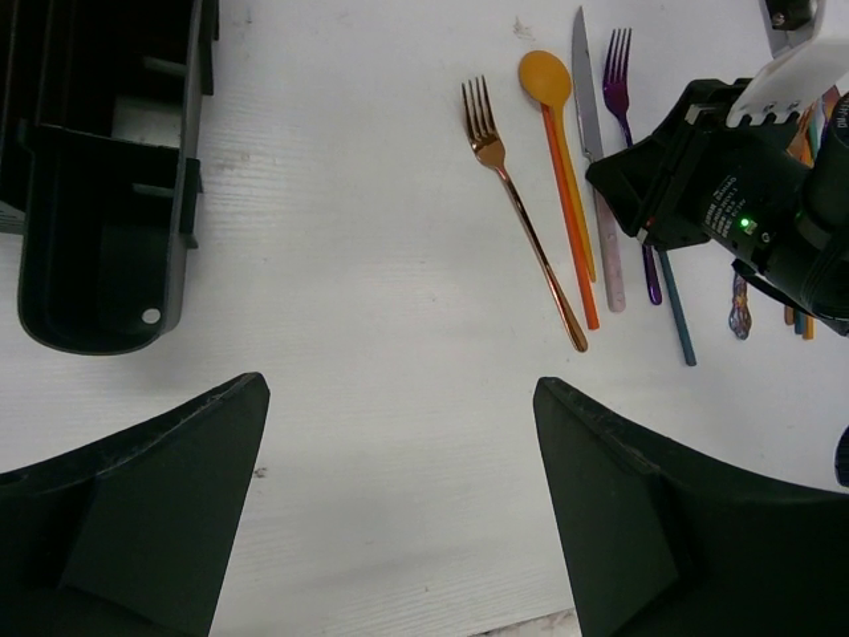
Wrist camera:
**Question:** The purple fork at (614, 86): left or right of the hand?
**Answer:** right

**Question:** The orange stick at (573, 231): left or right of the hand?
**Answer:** right

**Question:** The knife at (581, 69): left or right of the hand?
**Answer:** right

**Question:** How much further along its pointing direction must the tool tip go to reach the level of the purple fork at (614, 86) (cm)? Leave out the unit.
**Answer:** 31.8

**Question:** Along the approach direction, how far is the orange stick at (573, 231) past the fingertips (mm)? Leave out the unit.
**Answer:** 221

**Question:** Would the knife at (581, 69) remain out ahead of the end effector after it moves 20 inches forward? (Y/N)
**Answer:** N

